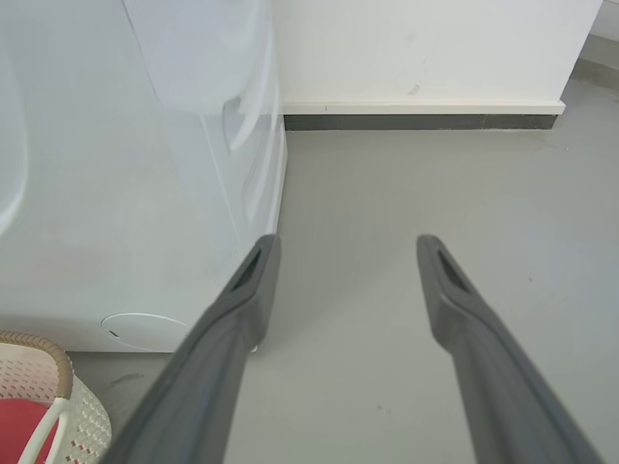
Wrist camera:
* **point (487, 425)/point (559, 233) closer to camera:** point (487, 425)
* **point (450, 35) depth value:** 0.712 m
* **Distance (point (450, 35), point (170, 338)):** 0.779 m
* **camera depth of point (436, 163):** 0.780 m
